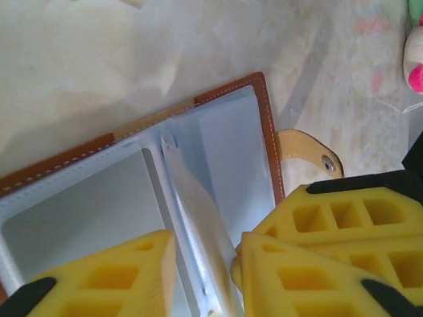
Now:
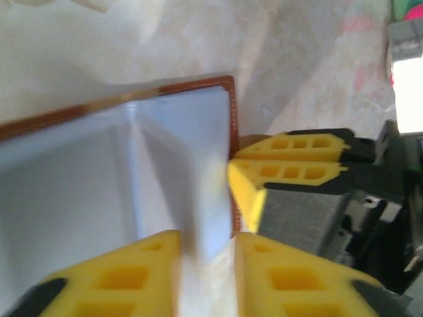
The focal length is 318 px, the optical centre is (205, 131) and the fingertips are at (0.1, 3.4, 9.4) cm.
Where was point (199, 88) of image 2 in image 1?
[231, 91]
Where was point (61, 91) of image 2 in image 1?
[99, 91]
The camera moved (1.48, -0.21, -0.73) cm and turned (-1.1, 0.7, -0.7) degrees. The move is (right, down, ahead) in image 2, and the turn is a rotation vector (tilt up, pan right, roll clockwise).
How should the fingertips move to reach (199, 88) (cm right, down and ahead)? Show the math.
Match in image 1: (231, 91)
Lens distortion: small
Without the rotation = (231, 91) rotated by (1.1, -0.7, 0.7) degrees = (228, 85)
Disparity in x = 228 - 199 = 29 px
Pixels from centre = 228 - 205 = 23 px
Depth = (focal length * move right - pixels from centre * move ahead) / disparity = (318 * 1.48 - 23 * (-0.73)) / 29 = (470.64 - (-16.79)) / 29 = 487.43 / 29 = 16.8 cm
Right of the camera = (x - centre x) * depth / focal length = (199 - 205) * 16.8 / 318 = -0.3 cm
Down from the camera = (y - centre y) * depth / focal length = (88 - 131) * 16.8 / 318 = -2.3 cm
From the fingertips = (right, down, depth) - fingertips = (-0.3, -2.3, 16.8) - (0.1, 3.4, 9.4) = (-0.4, -5.7, 7.4) cm
If I closed now, would that point be between the fingertips? no
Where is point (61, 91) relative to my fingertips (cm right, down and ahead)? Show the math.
Match in image 1: (99, 91)
Lens distortion: small
Without the rotation = (99, 91) rotated by (1.1, -0.7, 0.7) degrees = (95, 83)
Disparity in x = 95 - 61 = 34 px
Pixels from centre = 95 - 205 = -110 px
Depth = (focal length * move right - pixels from centre * move ahead) / disparity = (318 * 1.48 - (-110) * (-0.73)) / 34 = (470.64 - 80.3) / 34 = 390.34 / 34 = 11.5 cm
Right of the camera = (x - centre x) * depth / focal length = (61 - 205) * 11.5 / 318 = -5.2 cm
Down from the camera = (y - centre y) * depth / focal length = (91 - 131) * 11.5 / 318 = -1.4 cm
From the fingertips = (right, down, depth) - fingertips = (-5.2, -1.4, 11.5) - (0.1, 3.4, 9.4) = (-5.3, -4.8, 2.1) cm
If I closed now, would that point be between the fingertips? no
